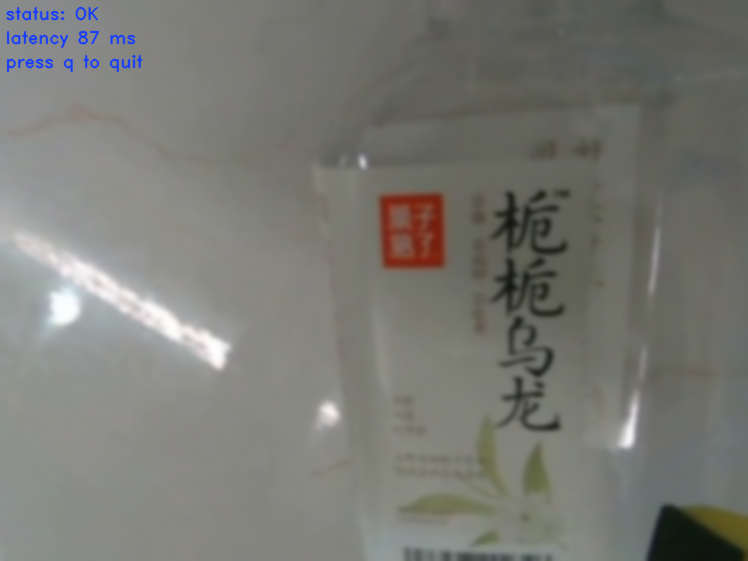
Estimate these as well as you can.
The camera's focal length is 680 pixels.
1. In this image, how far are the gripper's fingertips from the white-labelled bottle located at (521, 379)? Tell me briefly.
approx 1.5 inches
